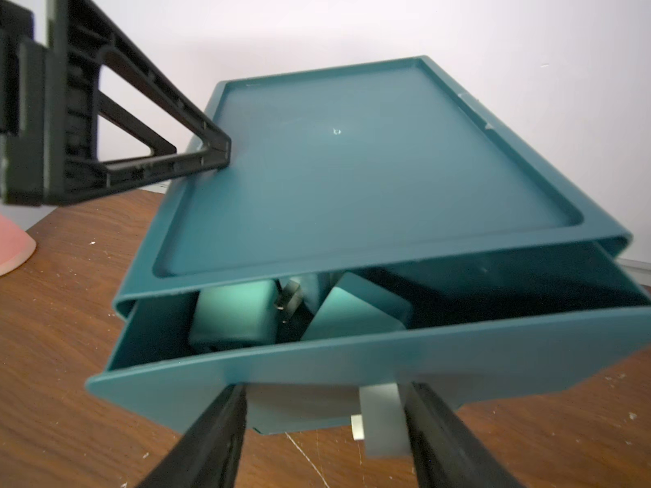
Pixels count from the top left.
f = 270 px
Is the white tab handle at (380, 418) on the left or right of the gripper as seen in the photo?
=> Confirmed: right.
